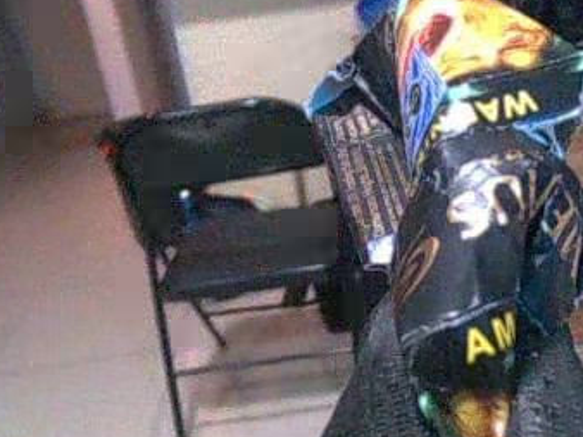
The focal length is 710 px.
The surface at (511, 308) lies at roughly 6 centimetres from the camera.
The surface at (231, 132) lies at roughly 123 centimetres from the camera.
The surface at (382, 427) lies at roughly 6 centimetres from the camera.
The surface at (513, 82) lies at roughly 9 centimetres from the camera.
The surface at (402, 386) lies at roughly 6 centimetres from the camera.
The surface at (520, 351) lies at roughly 7 centimetres from the camera.
